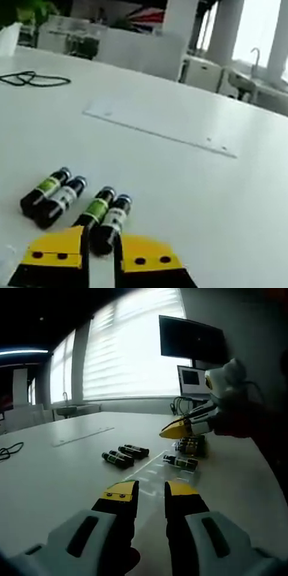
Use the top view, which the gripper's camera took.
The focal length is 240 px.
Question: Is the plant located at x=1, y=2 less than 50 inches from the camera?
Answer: Yes

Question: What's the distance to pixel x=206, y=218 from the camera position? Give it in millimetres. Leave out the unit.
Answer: 259

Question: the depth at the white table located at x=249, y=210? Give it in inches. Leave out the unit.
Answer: 11.3

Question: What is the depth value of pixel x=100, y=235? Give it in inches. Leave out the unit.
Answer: 7.3

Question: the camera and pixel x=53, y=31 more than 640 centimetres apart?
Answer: No

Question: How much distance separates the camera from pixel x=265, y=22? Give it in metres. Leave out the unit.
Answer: 2.568

